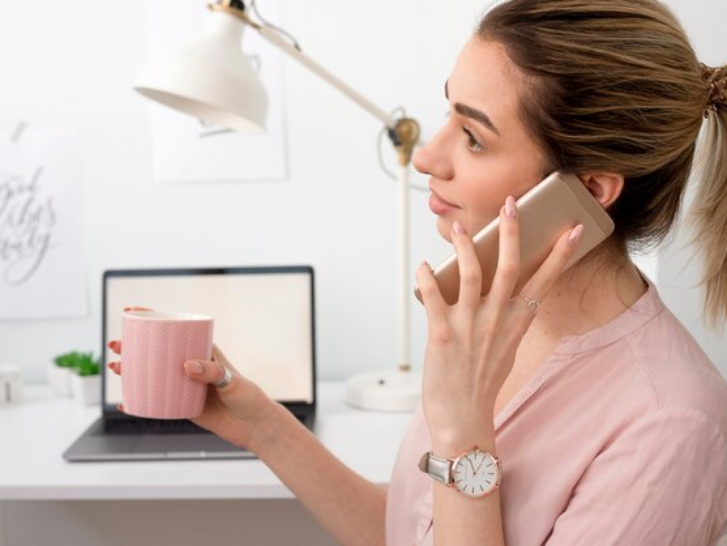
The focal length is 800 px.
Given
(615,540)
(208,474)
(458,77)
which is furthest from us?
(208,474)

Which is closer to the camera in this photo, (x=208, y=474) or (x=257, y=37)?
(x=208, y=474)

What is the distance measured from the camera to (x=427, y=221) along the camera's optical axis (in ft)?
5.14

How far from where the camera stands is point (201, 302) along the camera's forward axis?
4.56 ft

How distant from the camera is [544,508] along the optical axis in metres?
0.70

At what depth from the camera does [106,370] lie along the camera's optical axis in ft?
4.48

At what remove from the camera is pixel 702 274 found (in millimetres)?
820

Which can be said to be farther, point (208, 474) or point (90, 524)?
point (90, 524)

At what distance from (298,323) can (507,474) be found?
2.28 ft

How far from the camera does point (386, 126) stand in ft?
4.52

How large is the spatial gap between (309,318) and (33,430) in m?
0.48

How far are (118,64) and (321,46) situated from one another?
40cm

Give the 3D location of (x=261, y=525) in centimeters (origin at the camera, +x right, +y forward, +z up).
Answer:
(-18, 141, -45)

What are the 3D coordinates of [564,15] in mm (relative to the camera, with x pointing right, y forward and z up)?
(180, 715, 230)

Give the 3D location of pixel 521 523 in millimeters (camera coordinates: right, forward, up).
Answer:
(141, 712, -223)

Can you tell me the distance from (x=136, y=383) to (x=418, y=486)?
315mm

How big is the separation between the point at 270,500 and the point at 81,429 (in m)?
0.35

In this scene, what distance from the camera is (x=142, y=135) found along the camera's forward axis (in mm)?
1562

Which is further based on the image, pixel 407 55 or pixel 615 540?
pixel 407 55

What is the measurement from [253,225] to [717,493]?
109 centimetres

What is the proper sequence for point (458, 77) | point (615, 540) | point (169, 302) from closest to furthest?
point (615, 540)
point (458, 77)
point (169, 302)

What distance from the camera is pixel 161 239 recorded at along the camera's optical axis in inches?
62.5

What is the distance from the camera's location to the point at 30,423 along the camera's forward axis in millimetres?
1325
